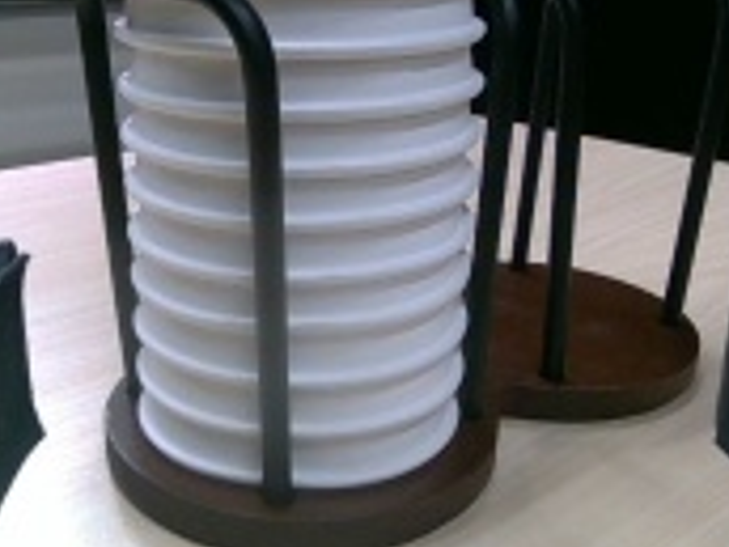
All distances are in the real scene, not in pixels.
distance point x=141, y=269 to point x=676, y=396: 17 cm
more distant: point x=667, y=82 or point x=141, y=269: point x=667, y=82
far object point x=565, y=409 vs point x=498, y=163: point x=565, y=409
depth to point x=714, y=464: 26 cm
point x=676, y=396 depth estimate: 30 cm
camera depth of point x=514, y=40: 23 cm
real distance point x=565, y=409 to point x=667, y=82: 70 cm
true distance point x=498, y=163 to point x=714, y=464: 11 cm
